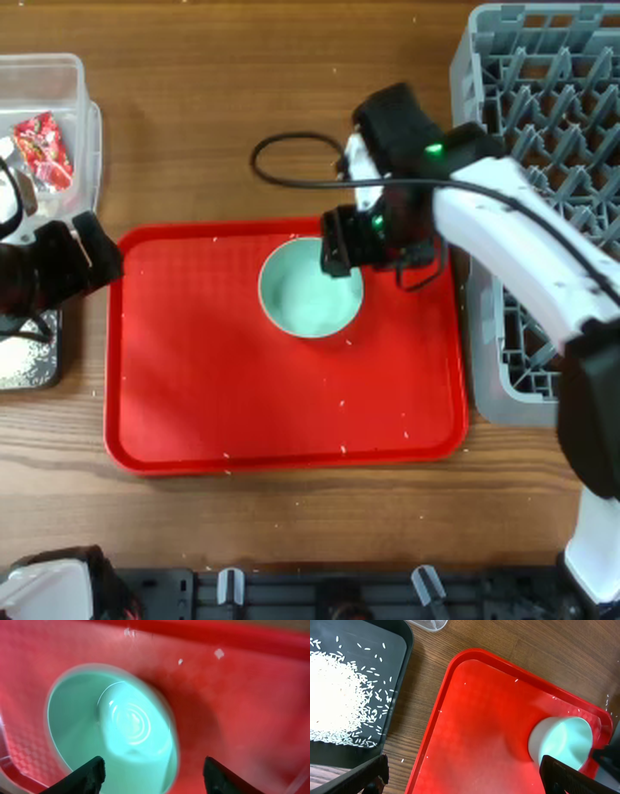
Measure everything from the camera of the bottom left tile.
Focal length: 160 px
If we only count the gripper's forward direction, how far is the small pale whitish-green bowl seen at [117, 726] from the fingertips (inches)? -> About 2.7in
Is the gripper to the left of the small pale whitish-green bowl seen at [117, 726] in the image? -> No
